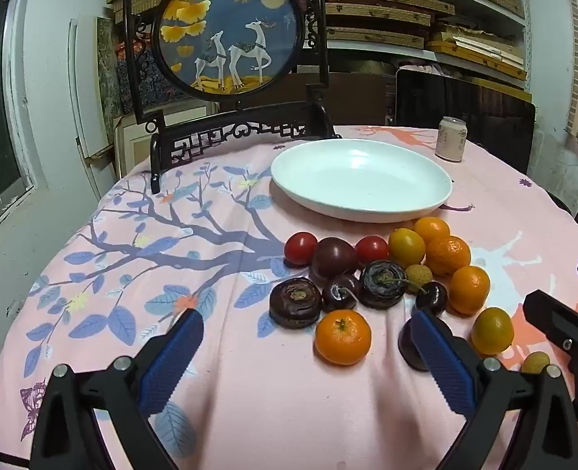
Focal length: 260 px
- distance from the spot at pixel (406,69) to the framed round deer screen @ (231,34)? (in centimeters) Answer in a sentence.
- distance from the spot at pixel (406,69) to the framed round deer screen @ (231,34) is roughly 92.5 cm
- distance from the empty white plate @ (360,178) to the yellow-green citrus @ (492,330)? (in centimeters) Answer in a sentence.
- distance from the empty white plate @ (360,178) to the yellow-green citrus @ (492,330) is roughly 29.2 cm
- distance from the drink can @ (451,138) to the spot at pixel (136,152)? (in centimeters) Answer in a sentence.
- distance from the drink can @ (451,138) to the spot at pixel (136,152) is roughly 142.4 cm
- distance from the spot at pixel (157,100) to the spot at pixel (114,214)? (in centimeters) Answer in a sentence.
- distance from the spot at pixel (157,100) to the spot at pixel (114,214) is roughly 116.1 cm
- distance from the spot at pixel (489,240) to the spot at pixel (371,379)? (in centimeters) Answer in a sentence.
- distance from the spot at pixel (489,240) to the spot at pixel (371,379) is roughly 23.4 cm
